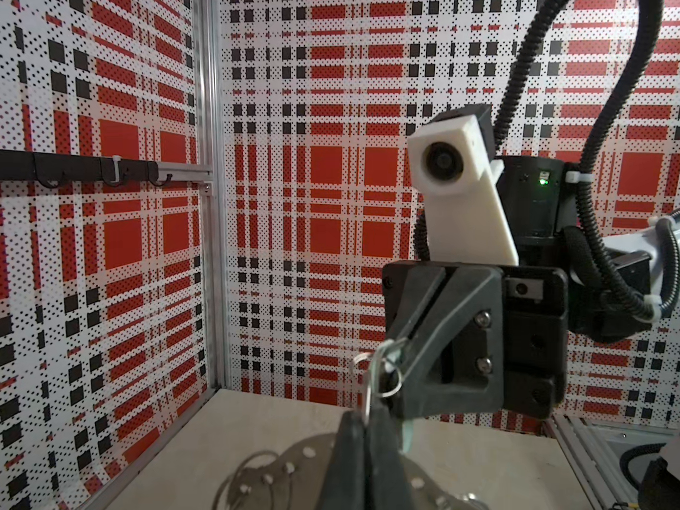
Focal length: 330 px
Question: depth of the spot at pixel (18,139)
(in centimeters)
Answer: 40.6 cm.

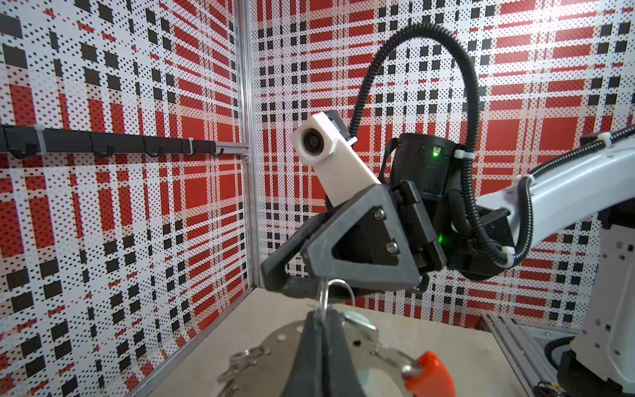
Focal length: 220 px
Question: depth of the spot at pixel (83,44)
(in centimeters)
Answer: 35.0 cm.

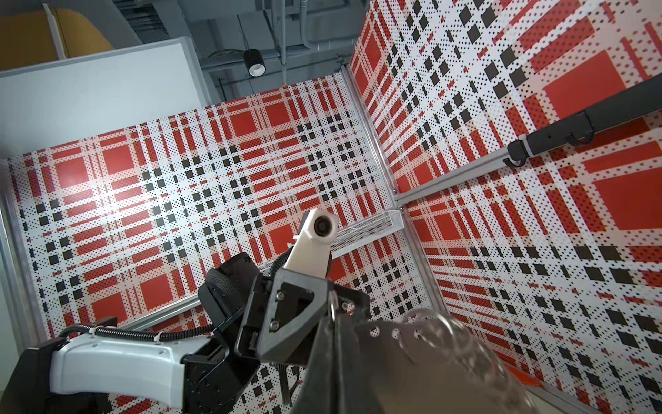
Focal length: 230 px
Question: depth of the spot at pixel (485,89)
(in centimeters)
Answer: 42.1 cm.

